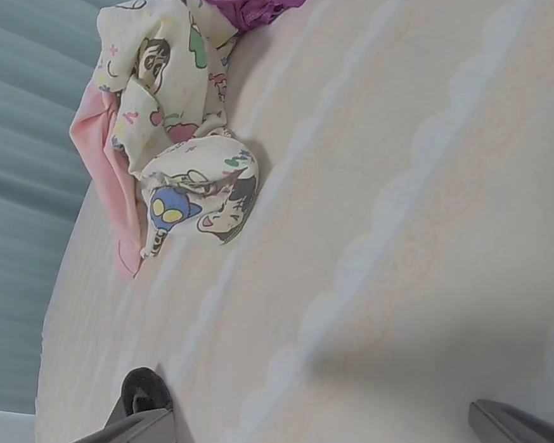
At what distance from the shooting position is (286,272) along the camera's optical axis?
0.154 m

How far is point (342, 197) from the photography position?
0.467 feet

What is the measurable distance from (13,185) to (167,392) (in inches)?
63.78

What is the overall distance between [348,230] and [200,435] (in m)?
0.146

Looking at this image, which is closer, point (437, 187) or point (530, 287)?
point (530, 287)

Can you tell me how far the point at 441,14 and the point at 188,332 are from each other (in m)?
0.233

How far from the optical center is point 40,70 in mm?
1159

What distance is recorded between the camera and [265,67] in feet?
0.836

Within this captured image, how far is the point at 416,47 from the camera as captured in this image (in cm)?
13.7

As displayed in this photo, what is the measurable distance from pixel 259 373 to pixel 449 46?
17.1 centimetres

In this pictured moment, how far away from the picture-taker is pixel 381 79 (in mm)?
148

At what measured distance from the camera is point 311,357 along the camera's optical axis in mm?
126

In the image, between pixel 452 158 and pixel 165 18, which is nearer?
pixel 452 158

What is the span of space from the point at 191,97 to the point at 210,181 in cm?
9.9

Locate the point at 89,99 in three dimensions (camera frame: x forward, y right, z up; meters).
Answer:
(0.262, -0.164, 0.107)

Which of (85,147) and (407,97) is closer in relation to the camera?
(407,97)

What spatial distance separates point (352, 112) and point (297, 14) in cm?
15.4

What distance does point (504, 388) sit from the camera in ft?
0.227

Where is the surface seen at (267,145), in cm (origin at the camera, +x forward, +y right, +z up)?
(20.6, -0.6, 4.8)

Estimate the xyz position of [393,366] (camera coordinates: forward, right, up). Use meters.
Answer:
(0.098, 0.038, -0.048)

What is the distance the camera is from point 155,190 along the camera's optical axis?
0.759 ft

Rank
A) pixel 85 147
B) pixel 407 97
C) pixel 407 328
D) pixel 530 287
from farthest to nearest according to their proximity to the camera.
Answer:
pixel 85 147, pixel 407 97, pixel 407 328, pixel 530 287

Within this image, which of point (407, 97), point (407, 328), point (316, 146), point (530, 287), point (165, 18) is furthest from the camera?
point (165, 18)
